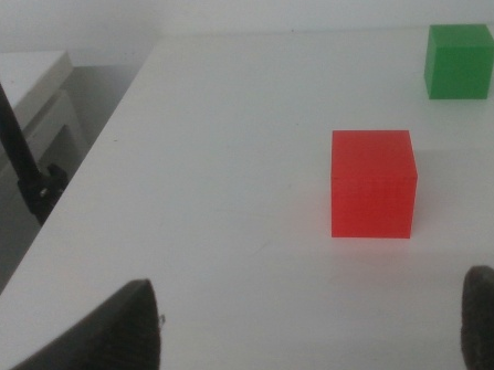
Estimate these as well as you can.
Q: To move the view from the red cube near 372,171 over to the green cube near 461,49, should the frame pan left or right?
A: right
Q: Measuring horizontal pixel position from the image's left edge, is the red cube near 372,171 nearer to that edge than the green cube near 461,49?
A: yes
